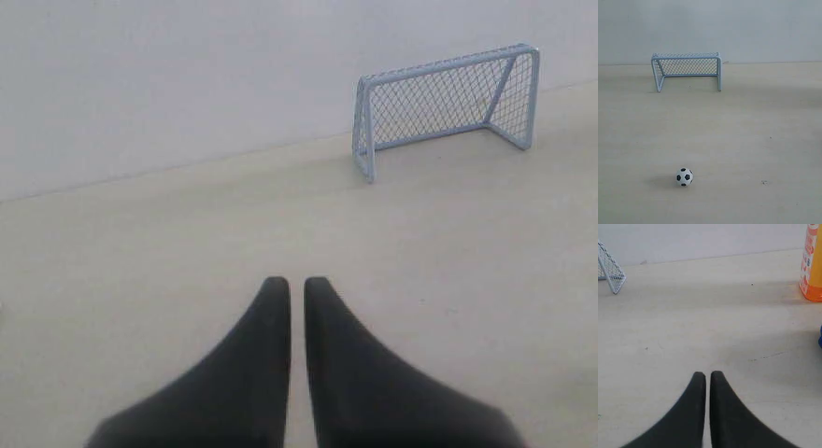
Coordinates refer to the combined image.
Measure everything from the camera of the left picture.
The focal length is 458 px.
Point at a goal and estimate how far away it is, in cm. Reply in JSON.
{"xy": [447, 105], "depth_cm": 63.7}
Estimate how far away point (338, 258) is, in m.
0.442
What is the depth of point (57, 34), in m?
0.573
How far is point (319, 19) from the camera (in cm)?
61.5
